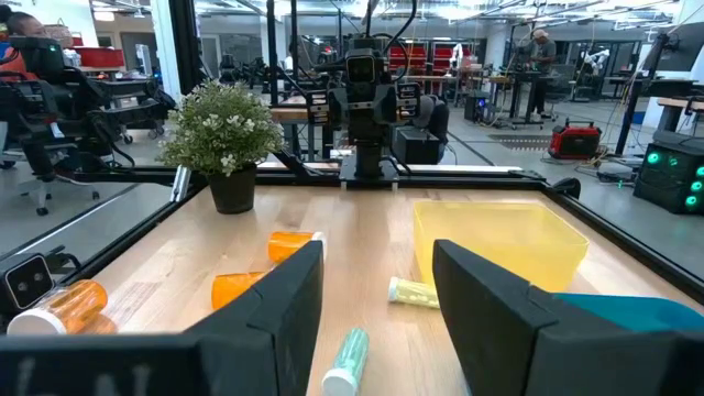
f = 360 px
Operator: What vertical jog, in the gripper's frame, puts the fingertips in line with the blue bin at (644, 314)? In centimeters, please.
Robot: down by 14.5 cm
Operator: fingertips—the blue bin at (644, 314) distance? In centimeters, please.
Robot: approximately 32.2 cm
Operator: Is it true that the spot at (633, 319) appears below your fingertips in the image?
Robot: yes
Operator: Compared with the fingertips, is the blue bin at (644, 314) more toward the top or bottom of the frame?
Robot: bottom
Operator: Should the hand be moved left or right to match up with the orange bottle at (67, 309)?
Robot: left
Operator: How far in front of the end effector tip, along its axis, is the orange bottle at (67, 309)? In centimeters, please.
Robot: approximately 16.8 cm
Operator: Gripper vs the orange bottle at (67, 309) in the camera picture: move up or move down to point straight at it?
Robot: down
